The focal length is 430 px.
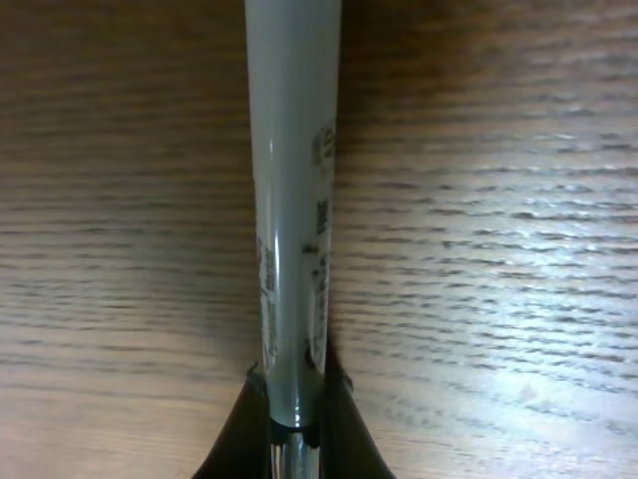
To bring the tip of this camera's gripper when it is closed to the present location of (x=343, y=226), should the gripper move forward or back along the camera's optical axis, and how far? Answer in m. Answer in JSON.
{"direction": "back", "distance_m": 0.020}

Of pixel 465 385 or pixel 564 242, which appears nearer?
pixel 564 242

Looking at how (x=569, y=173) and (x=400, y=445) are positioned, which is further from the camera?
(x=400, y=445)

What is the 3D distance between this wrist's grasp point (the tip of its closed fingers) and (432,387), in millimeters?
30

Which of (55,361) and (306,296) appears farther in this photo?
(55,361)

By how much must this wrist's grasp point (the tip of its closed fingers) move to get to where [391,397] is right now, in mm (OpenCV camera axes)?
(21, 1, 5)

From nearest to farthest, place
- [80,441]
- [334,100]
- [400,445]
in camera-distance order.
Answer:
1. [334,100]
2. [400,445]
3. [80,441]

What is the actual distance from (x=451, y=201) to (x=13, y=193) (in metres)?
0.08

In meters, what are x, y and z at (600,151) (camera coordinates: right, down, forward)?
(0.040, -0.013, 0.063)

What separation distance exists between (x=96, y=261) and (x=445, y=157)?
7.1cm

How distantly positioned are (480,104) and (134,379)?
0.10 m

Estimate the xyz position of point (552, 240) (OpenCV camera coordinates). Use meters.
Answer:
(0.038, 0.000, 0.071)

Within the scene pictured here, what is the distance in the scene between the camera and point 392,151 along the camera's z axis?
0.218 ft

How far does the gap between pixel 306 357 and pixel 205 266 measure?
0.03 metres

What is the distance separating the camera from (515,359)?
0.287ft

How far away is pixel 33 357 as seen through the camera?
0.11 metres

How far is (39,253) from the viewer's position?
0.09 metres

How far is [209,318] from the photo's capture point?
92 millimetres

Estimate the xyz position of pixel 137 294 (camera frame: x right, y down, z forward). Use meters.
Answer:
(-0.039, 0.012, 0.091)

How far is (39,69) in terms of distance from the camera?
2.58 inches

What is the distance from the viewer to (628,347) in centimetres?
8.2

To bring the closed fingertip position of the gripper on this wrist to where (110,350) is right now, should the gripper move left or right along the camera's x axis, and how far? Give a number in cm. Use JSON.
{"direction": "left", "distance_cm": 4.7}

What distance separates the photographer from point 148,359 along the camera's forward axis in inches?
4.09

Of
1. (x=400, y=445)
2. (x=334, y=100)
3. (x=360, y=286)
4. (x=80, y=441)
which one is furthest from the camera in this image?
(x=80, y=441)

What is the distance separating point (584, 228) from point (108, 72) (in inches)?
3.07

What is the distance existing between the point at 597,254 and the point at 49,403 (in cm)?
14.3

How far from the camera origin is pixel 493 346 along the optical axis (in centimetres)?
8.6
